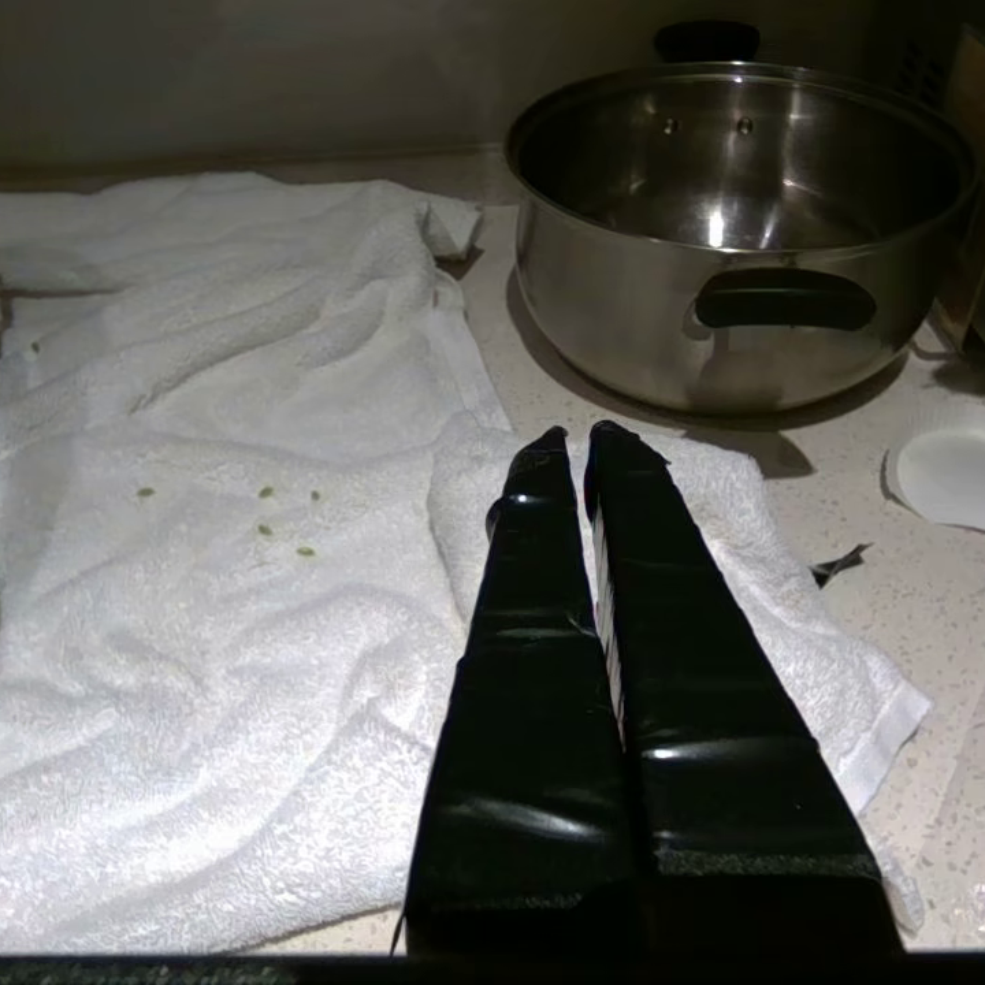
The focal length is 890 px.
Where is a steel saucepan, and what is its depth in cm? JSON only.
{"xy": [753, 189], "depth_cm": 58.4}
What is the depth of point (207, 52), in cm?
62.0
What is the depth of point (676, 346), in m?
0.445
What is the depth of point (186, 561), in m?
0.408
